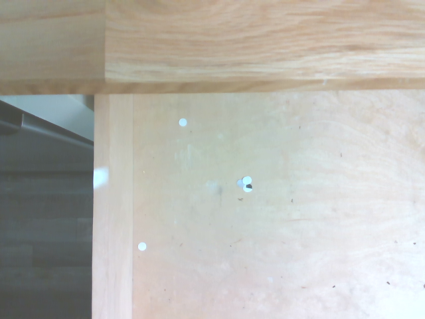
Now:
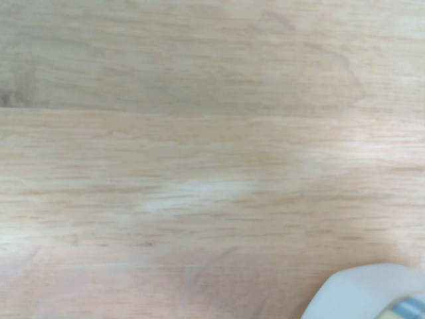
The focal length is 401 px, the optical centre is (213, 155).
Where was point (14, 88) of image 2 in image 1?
out of view
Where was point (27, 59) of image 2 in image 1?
out of view
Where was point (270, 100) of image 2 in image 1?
out of view
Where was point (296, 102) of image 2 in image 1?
out of view
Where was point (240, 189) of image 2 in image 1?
out of view
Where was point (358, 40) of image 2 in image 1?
out of view
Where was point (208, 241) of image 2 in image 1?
out of view
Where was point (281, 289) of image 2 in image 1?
out of view
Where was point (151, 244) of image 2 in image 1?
out of view
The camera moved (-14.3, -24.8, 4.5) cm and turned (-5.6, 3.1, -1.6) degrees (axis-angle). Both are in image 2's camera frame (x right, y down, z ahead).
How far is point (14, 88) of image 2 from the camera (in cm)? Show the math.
In image 1: out of view, so can't triangulate
Estimated depth ≈ 14.4 cm
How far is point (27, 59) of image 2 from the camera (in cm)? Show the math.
In image 1: out of view, so can't triangulate
Estimated depth ≈ 14.4 cm
